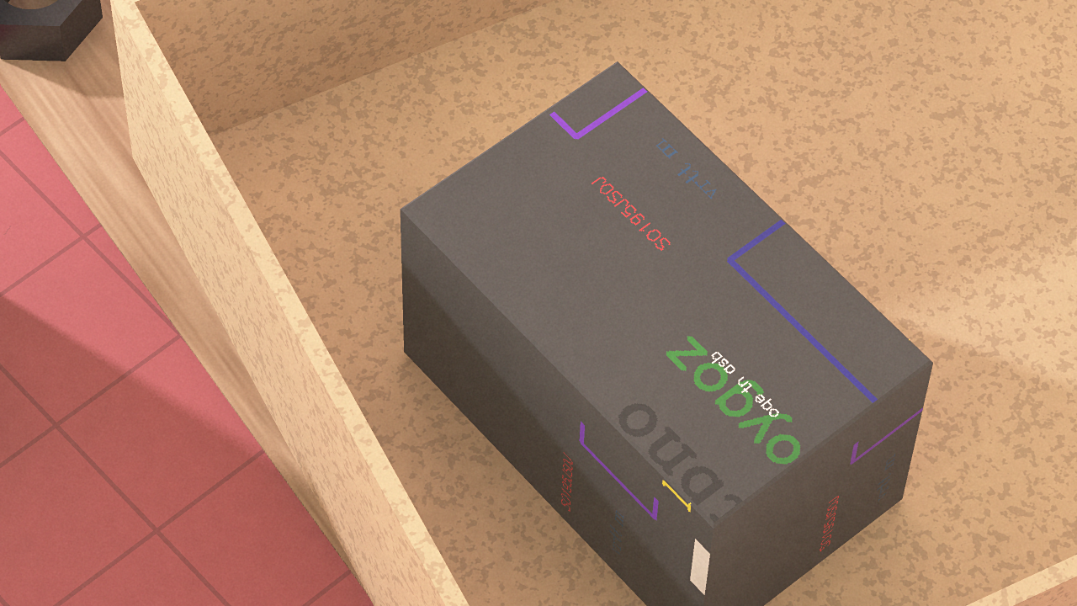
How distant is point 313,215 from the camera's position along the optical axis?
0.944 meters

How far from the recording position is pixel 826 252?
94.0cm

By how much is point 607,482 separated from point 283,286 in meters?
0.095

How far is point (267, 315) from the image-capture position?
0.863 m

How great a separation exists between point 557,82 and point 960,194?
0.390 feet

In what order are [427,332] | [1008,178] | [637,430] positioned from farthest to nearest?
1. [1008,178]
2. [427,332]
3. [637,430]

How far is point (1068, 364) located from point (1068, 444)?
0.083 ft

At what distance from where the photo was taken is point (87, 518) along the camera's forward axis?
2.940 feet

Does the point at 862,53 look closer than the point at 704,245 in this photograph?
No

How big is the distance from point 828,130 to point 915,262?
0.050m

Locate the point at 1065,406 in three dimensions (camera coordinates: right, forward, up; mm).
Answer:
(142, 916, -28)

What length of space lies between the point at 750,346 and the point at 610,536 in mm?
68

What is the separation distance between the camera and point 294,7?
3.044 feet

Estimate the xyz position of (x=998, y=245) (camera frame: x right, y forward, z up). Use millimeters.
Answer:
(128, 943, 16)

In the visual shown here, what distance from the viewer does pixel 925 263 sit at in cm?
93.9

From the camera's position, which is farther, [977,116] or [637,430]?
[977,116]

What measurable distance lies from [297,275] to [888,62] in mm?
183

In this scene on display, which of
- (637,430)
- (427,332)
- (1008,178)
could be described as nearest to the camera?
(637,430)

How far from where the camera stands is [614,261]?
0.853 m

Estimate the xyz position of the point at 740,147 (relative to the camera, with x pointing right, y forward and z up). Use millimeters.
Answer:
(57, 959, 44)

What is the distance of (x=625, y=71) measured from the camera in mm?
884

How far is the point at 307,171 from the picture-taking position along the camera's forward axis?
95.2 cm
